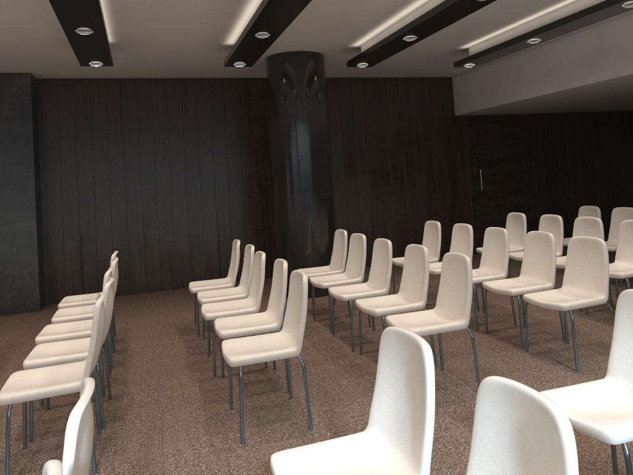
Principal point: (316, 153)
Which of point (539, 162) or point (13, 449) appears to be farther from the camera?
point (539, 162)

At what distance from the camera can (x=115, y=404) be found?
3834 millimetres

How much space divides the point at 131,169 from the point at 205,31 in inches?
119

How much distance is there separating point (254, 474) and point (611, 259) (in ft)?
23.6

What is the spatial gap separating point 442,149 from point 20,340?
271 inches

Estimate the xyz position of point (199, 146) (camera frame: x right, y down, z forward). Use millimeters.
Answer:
(-1776, -105, 8256)

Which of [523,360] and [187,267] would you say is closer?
[523,360]

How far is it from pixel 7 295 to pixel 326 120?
4.72 m

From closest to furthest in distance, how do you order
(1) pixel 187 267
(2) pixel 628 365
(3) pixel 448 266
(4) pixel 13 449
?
(2) pixel 628 365 < (4) pixel 13 449 < (3) pixel 448 266 < (1) pixel 187 267

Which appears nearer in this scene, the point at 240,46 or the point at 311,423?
the point at 311,423

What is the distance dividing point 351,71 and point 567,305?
5.38 m

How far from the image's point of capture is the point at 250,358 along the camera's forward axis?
321 cm

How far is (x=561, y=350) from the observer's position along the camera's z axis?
4331mm

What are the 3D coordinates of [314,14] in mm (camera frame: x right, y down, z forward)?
(-22, -1407, 5478)

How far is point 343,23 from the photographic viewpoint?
588 centimetres

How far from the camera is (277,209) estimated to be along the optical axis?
7085 mm

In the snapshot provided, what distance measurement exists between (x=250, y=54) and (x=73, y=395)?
3.69 metres

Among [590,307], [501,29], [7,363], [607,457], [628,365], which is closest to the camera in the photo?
[628,365]

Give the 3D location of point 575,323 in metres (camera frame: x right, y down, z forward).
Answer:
(2.41, 1.58, 5.05)

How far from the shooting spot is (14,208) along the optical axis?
23.2ft

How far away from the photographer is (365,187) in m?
9.05

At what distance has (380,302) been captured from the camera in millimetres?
4440

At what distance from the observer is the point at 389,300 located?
4468 millimetres
